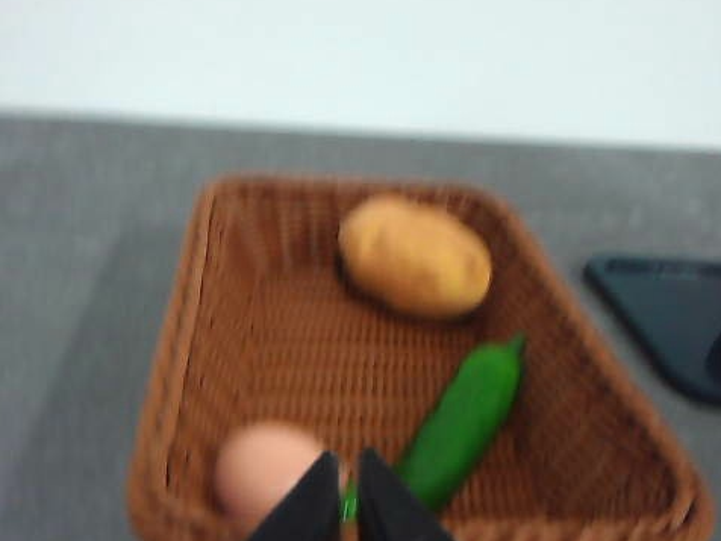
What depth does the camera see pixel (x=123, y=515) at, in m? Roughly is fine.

0.28 m.

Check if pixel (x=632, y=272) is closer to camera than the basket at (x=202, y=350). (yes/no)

No.

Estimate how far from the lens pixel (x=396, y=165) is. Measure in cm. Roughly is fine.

67 cm.

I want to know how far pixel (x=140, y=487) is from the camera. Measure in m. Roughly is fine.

0.22 m.

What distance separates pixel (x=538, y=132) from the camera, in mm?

770 mm.

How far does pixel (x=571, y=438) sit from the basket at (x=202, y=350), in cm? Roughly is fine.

16 cm.

